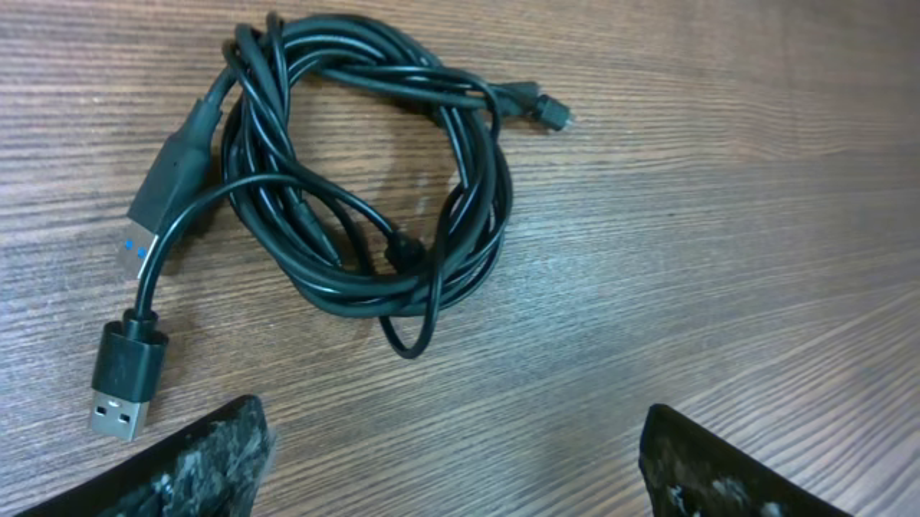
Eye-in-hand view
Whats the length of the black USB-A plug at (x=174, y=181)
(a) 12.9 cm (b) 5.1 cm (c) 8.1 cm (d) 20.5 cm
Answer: (b) 5.1 cm
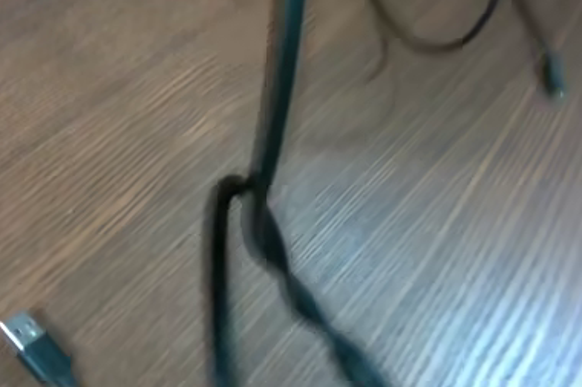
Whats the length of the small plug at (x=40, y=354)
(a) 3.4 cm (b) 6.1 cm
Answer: (a) 3.4 cm
